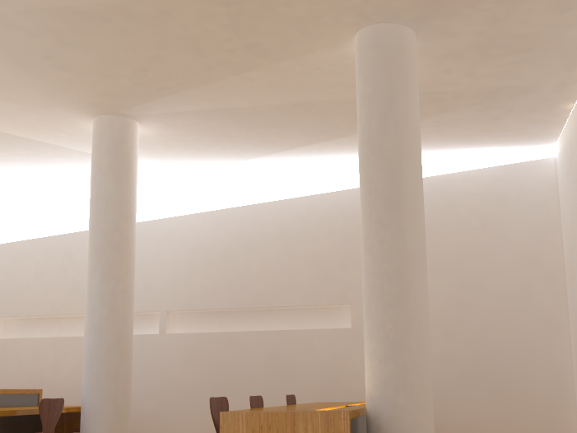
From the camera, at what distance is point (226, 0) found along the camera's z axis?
4.81 m

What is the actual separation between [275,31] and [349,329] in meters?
3.70

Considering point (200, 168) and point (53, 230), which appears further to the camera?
point (53, 230)

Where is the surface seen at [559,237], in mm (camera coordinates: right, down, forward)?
(2814, 219, 7544)

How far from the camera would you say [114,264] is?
21.4 feet

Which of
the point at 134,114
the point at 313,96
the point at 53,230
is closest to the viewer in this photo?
the point at 313,96

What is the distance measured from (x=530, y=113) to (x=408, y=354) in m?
3.22

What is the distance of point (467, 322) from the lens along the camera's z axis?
7.55m

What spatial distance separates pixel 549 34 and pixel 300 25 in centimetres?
175

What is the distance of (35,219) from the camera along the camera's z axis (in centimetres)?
906

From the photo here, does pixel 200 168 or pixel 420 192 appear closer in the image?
pixel 420 192

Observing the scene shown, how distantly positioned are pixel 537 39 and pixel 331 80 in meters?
1.62

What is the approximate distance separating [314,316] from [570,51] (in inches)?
158

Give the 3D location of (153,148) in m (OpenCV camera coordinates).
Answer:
(-1.42, -0.71, 7.74)

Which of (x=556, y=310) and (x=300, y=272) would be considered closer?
(x=556, y=310)

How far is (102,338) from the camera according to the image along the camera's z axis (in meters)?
6.35

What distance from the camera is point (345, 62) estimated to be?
222 inches

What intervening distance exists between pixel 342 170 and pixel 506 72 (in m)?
2.85

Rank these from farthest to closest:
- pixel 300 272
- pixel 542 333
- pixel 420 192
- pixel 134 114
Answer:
pixel 300 272 > pixel 542 333 > pixel 134 114 > pixel 420 192

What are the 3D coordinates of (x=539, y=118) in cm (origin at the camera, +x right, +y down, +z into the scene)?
(236, -91, 687)

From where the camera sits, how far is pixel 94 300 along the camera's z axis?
6453 millimetres

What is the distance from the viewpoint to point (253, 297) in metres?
8.10

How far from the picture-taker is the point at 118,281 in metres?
6.50
